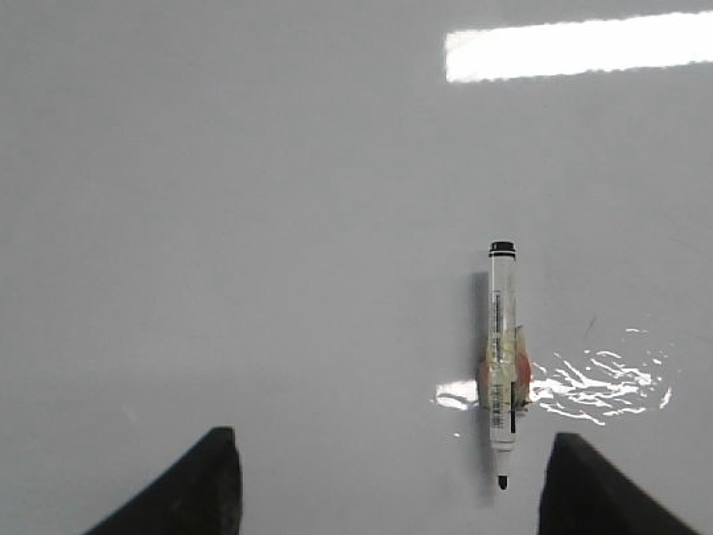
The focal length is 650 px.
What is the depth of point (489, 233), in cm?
39.6
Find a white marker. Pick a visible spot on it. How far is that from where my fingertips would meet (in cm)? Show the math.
Where the fingertips would meet: pixel (391, 475), depth ≈ 11.6 cm
White marker: pixel (503, 258), depth ≈ 36.6 cm
Ahead = object depth − fingertip depth = 36.6 − 11.6 = 25.0 cm
Right of the fingertips ≈ 6.2 cm
Down from the fingertips ≈ -5.1 cm
Total distance = √(ahead² + right² + down²) = √(25.0² + 6.2² + (-5.1)²) = 26.3 cm
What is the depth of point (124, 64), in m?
0.405
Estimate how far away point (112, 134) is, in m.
0.399
